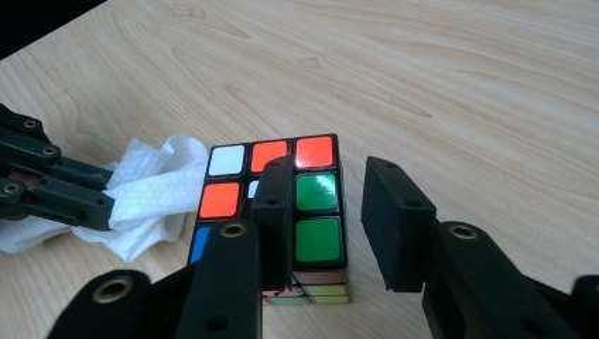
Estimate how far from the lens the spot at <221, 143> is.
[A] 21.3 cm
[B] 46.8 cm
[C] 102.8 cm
A
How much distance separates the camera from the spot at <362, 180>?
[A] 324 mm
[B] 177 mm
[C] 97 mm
B
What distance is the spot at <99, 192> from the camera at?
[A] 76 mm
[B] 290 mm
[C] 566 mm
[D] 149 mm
D
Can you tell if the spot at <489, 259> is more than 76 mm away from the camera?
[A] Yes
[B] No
B
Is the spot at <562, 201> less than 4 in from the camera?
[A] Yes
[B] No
B
